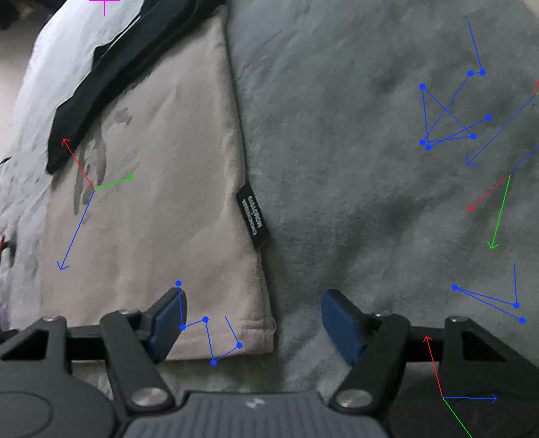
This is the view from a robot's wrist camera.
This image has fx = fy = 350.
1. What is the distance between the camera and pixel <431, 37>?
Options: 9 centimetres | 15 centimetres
15 centimetres
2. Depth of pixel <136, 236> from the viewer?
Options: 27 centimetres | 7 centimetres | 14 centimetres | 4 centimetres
27 centimetres
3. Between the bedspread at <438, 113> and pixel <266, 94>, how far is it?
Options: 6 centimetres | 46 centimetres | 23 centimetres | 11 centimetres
11 centimetres
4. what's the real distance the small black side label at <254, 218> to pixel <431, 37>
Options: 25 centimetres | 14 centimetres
14 centimetres
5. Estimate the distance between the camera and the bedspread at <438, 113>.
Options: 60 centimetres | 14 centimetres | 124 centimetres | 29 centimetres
14 centimetres
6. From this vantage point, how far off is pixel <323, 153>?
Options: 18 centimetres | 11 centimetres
18 centimetres
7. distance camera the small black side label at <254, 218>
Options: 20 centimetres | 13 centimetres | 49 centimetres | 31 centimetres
20 centimetres
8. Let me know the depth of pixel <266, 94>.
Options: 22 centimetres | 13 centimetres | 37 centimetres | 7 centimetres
22 centimetres
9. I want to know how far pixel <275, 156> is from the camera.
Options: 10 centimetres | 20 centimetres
20 centimetres
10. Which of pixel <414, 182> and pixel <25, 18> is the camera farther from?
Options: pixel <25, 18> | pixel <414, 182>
pixel <25, 18>
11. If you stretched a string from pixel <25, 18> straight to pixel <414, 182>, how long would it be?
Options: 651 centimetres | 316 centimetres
316 centimetres
